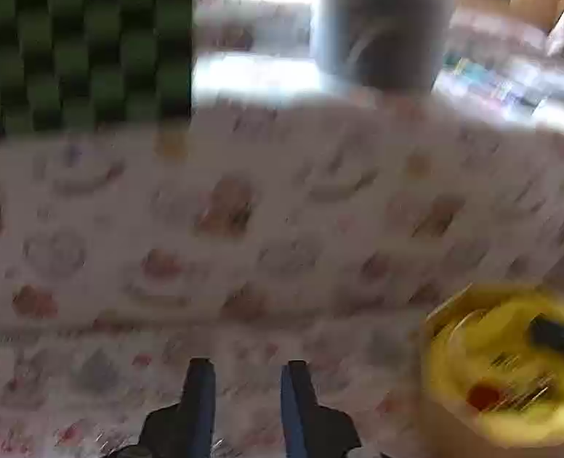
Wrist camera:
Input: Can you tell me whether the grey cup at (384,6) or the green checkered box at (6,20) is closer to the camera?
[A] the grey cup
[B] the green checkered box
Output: B
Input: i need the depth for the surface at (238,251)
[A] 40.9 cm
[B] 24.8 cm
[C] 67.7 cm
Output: B
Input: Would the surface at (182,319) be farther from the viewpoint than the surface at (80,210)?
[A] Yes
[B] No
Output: A
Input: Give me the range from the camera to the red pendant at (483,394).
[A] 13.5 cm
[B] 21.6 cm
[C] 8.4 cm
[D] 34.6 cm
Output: B
